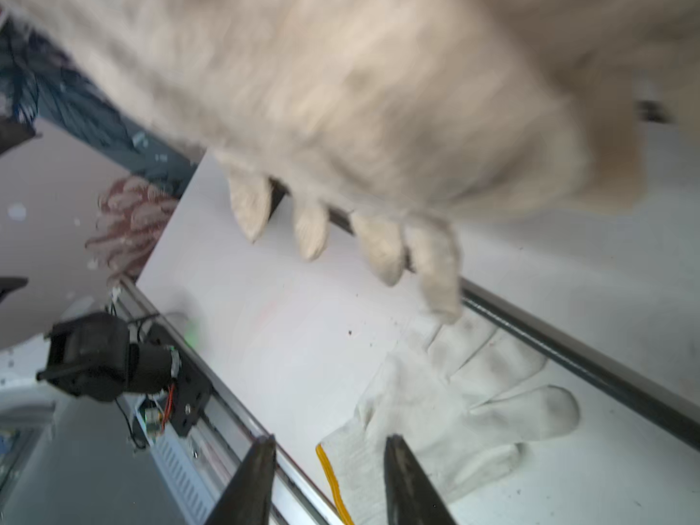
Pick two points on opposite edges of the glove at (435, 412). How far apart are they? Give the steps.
Physical size ≈ 19.8 cm
Opposite edges: (329, 484), (531, 349)
Size in pixels = √((531 - 329)² + (484 - 349)²) = 243 px
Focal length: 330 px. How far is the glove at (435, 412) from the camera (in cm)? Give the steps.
Distance = focal length · physical size / size in pixels = 330 · 19.8 / 243 = 26.9 cm
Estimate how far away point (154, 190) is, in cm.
70.1
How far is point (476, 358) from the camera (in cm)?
26.3
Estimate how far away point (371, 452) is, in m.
0.282
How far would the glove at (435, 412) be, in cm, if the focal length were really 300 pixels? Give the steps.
Distance = focal length · physical size / size in pixels = 300 · 19.8 / 243 = 24.4 cm
